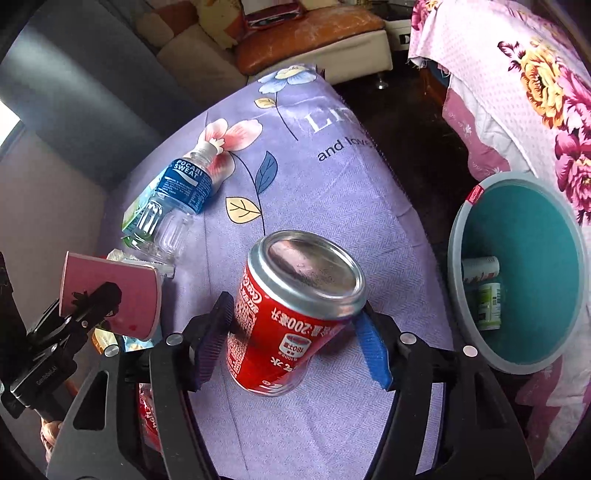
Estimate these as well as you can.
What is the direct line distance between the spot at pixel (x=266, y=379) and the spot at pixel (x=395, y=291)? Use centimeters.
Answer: It comes to 10.8 centimeters.
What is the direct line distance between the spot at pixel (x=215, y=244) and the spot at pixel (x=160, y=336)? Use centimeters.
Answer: It comes to 13.2 centimeters.
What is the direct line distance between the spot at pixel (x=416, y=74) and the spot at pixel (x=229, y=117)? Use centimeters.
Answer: It comes to 116.5 centimeters.
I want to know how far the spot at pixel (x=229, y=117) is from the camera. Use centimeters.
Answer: 33.8 centimeters.
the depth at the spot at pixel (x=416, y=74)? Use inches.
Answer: It's roughly 33.8 inches from the lens.
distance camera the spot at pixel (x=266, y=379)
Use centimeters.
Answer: 9.9 centimeters.
